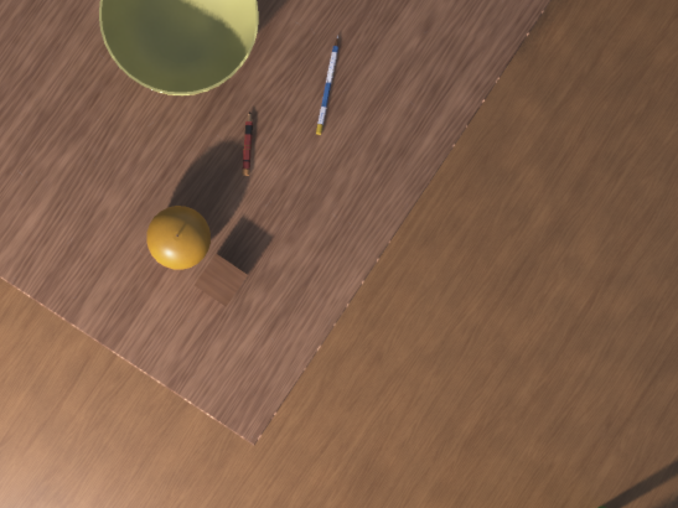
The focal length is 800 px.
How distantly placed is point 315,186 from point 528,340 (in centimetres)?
88.4

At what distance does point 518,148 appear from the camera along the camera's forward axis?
180.2 cm

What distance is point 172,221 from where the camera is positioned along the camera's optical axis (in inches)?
38.61

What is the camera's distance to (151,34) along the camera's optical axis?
1053 millimetres

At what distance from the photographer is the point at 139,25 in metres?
1.05

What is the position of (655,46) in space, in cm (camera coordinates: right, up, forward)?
(70.6, 46.5, 185.8)

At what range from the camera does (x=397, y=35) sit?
110.7 cm

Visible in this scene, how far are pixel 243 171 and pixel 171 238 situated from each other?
0.15 meters

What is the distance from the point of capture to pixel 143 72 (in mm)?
1026

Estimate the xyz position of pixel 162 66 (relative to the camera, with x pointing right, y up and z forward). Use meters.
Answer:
(-0.234, 0.250, 1.050)

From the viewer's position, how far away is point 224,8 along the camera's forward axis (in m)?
1.06

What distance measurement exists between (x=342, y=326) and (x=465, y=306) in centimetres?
27.5

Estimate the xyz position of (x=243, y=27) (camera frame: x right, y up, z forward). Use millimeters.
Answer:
(-125, 296, 1042)

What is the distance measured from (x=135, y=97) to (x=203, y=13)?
14.6 cm

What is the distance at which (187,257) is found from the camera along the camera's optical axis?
3.240ft

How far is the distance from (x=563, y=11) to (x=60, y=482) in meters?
1.50

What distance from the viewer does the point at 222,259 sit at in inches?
40.33
